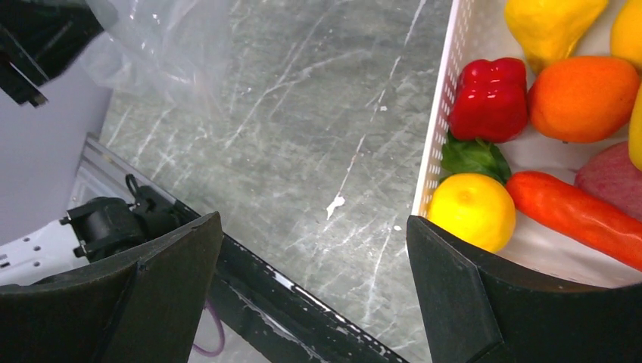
**If you crop this photo from the bottom edge upward, is the lemon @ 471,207 the last of the two to be cut away, compared with the red pepper @ 489,115?**
no

**To bring the lemon to the middle of the view, should the viewport pan left or right?**
right

**If the gripper moved left, as seen from its wrist camera, would that carry it toward the lemon?**
no

